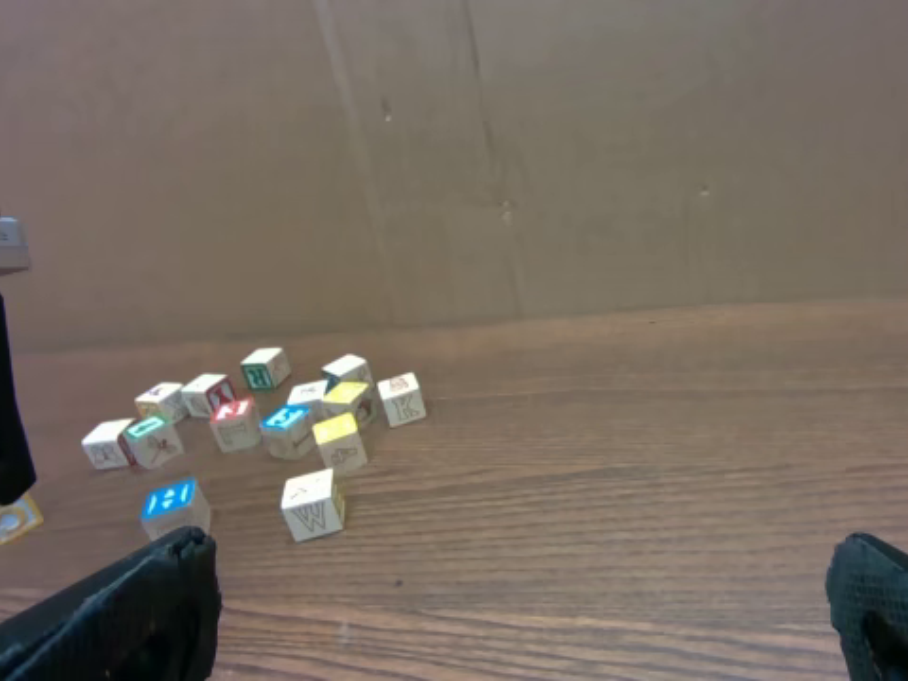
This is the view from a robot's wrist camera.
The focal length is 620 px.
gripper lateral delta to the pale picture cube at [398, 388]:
left: 11.5 centimetres
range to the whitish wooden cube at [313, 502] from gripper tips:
32.4 centimetres
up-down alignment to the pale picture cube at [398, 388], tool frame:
down: 17.1 centimetres
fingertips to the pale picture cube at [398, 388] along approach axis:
36.0 centimetres
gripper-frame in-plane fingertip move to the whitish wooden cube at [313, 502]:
left: 14.1 centimetres, down: 17.9 centimetres
